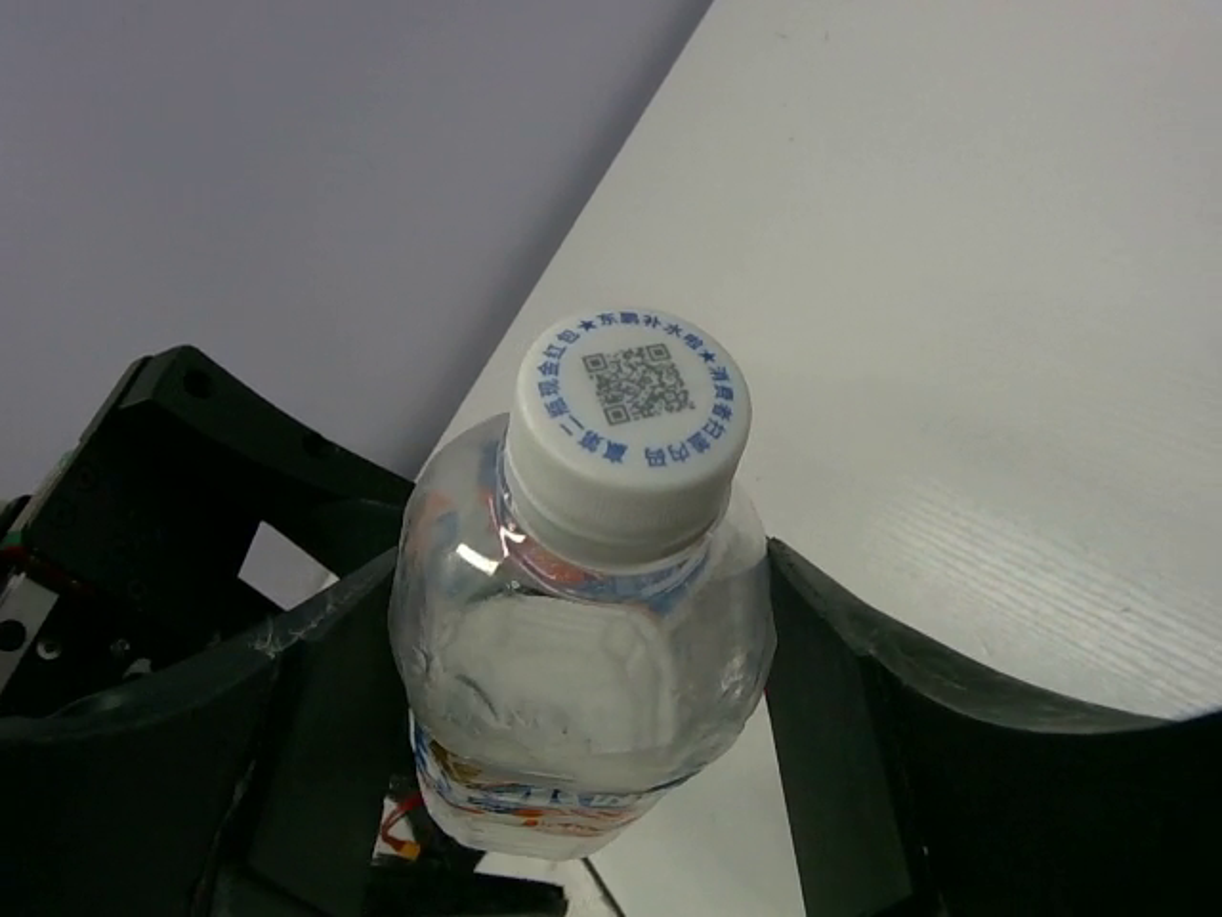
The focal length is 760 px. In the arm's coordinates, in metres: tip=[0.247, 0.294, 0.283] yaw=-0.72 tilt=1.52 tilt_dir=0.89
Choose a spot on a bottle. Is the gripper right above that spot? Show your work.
Bottle: pixel (583, 639)
Spot straight below the gripper: (588, 561)
Gap right in the picture ≈ 0.017 m
Gap up in the picture ≈ -0.027 m
Picture right, in the arm's axes = (cos(yaw), sin(yaw)) = (cos(-0.72), sin(-0.72)) = (0.752, -0.659)
Picture up, in the arm's axes = (-sin(yaw), cos(yaw)) = (0.659, 0.752)
Move = gap right * picture right + gap up * picture up = 0.017 * (0.752, -0.659) + (-0.027) * (0.659, 0.752) = (-0.005, -0.032) m
New position = tip + move = (0.247, 0.294) + (-0.005, -0.032) = (0.242, 0.262) m
Length of the move = sqrt((-0.005)^2 + (-0.032)^2) = 0.032 m
Lined up (within 0.02 m)? 0.032 >= 0.02, so no
